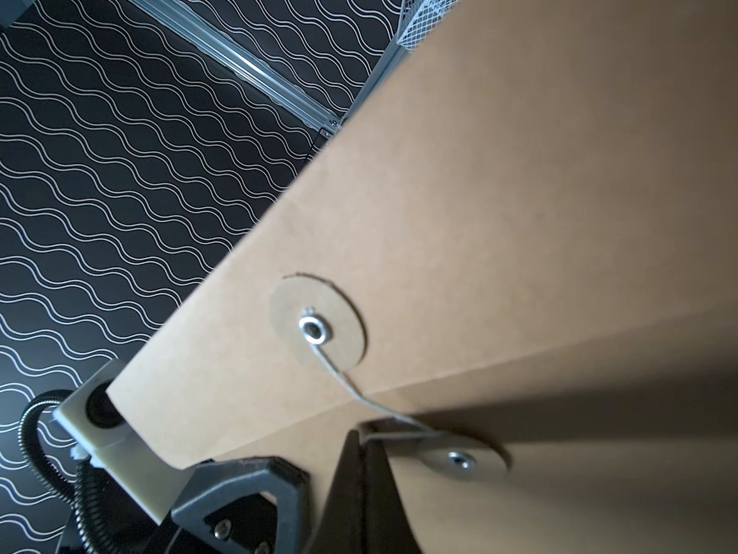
The scene depth at point (160, 229) is 56.6cm.
From the viewpoint of this photo, point (22, 50) is 50.3cm away.
A straight line from point (148, 360) to point (22, 50) would be 74.7cm long.
